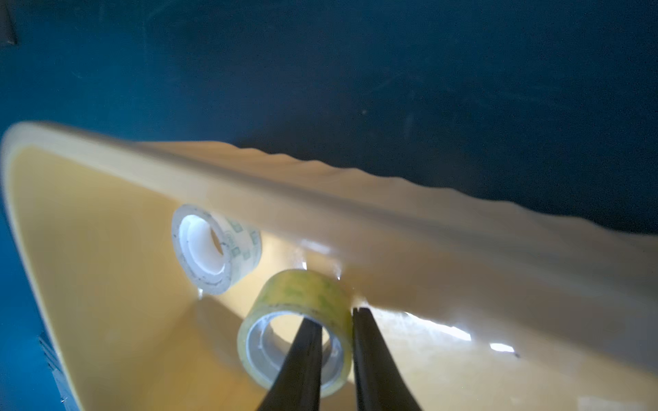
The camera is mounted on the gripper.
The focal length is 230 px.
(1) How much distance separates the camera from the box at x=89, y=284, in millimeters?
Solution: 101 millimeters.
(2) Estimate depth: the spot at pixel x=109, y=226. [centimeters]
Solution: 10.4 centimeters.
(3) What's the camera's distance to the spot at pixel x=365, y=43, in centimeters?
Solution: 7.9 centimeters.
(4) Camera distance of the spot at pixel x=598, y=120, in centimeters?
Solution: 6.0 centimeters.
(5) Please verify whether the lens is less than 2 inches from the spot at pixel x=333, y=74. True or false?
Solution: False.
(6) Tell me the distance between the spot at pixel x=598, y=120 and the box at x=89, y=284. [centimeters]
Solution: 18.9 centimeters.
